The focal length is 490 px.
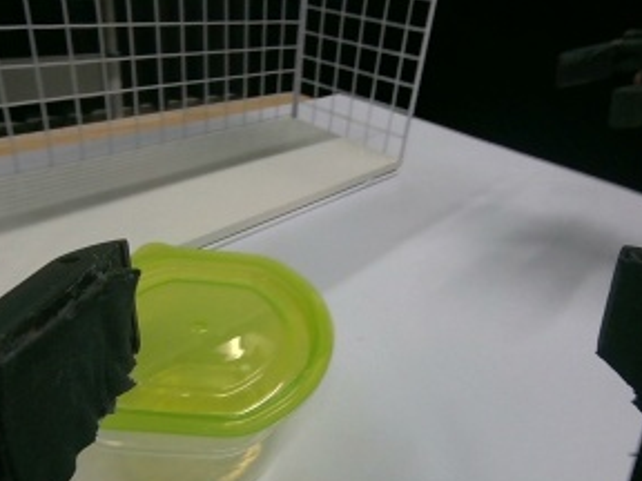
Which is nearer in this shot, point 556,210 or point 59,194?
point 59,194

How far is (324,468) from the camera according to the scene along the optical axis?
0.21 meters

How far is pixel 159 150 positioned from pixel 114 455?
11.98 inches

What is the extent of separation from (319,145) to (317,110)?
129mm

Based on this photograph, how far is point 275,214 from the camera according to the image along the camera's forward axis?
38.3cm

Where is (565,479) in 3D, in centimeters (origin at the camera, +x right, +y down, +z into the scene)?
(11.1, 10.9, 21.7)

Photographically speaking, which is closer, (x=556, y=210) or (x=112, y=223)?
(x=112, y=223)

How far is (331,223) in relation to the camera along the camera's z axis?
0.40m

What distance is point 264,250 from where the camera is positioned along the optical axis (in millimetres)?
351

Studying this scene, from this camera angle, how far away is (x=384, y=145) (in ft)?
1.82

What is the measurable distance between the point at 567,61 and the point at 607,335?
0.34 m

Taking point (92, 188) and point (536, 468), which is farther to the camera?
point (92, 188)

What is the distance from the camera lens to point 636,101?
28.5cm

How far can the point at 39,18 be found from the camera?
0.42m

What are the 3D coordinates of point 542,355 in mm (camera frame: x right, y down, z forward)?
(134, 69, 290)

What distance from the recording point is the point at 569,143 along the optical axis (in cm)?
66.4

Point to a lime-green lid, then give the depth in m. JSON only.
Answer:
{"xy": [224, 339], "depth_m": 0.182}

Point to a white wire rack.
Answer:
(130, 101)

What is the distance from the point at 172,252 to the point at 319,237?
0.554 feet
